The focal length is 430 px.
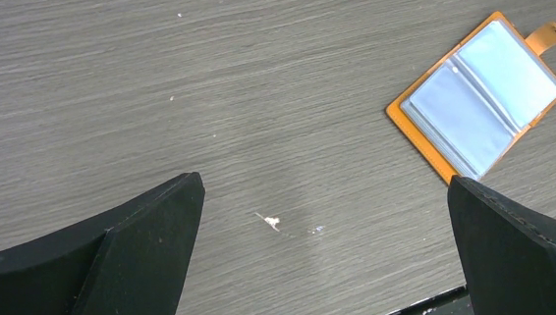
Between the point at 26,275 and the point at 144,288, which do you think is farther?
the point at 144,288

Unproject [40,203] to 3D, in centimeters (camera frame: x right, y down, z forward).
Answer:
(-17.2, 3.3, 33.6)

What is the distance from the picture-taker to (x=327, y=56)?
36.8 centimetres

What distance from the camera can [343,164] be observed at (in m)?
0.357

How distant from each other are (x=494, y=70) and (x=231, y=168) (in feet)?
0.826

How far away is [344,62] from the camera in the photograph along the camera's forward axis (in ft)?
1.211

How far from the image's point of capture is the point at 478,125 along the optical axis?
1.171 ft

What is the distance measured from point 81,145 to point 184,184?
0.241 m

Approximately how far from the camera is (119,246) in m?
0.097

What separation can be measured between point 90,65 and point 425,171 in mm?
291

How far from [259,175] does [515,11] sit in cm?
30.1

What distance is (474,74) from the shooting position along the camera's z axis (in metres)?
0.364

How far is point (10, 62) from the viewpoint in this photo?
348 millimetres

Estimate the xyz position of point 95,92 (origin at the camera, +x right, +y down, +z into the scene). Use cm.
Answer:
(-14.2, -5.2, 35.0)

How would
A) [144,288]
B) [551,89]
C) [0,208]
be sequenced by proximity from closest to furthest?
[144,288], [0,208], [551,89]

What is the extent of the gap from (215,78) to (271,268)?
0.525ft

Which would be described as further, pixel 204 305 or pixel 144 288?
pixel 204 305

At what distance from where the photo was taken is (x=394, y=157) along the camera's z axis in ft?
1.185

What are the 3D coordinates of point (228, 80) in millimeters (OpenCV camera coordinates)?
(-41, -64, 359)

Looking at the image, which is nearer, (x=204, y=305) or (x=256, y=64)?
(x=204, y=305)

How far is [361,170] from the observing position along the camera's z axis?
0.358 metres

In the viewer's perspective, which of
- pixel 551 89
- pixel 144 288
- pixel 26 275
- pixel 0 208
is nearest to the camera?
pixel 26 275

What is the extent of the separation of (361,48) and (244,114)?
0.121 metres
